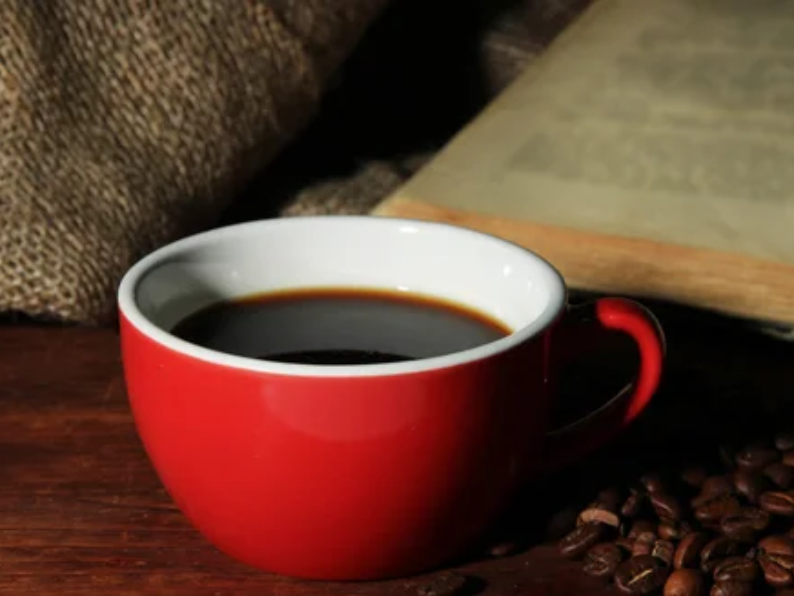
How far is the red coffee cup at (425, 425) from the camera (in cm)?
54.5
